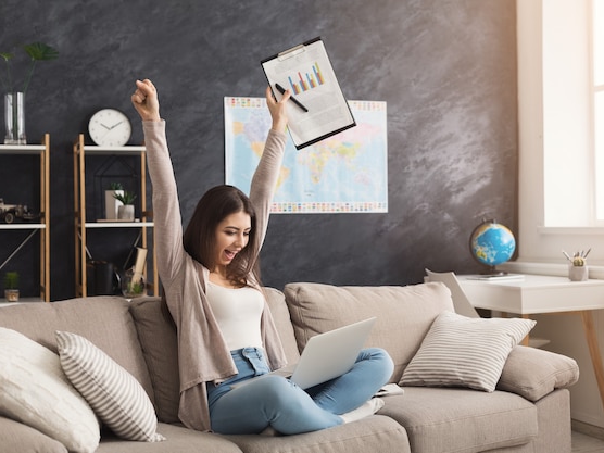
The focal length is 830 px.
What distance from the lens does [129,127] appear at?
4.10 meters

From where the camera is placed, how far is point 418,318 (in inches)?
139

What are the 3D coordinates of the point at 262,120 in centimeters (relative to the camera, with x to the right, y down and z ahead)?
(-21, -56, 439)

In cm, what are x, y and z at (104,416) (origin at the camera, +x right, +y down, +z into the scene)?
(-58, 56, 244)

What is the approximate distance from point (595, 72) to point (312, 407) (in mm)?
3006

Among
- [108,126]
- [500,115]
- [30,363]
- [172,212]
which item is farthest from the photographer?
[500,115]

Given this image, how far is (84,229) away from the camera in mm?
3852

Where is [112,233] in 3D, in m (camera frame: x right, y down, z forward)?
(-0.95, 0.03, 4.16)

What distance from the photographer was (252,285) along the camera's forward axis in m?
3.03

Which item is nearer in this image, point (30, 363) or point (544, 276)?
point (30, 363)

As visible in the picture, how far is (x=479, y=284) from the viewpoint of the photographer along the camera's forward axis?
14.0 ft

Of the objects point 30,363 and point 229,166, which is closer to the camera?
point 30,363

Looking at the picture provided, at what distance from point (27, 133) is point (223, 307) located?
172cm

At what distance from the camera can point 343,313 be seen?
3387 millimetres

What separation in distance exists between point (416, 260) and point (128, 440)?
2587mm

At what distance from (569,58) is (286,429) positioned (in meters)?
3.08

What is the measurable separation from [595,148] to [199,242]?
269cm

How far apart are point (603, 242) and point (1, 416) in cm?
316

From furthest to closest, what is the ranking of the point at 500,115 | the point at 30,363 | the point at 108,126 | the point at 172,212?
the point at 500,115, the point at 108,126, the point at 172,212, the point at 30,363

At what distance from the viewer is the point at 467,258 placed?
4.86 meters

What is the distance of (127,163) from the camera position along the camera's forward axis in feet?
13.7

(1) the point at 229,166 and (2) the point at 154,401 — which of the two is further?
(1) the point at 229,166

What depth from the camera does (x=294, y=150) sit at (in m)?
4.49
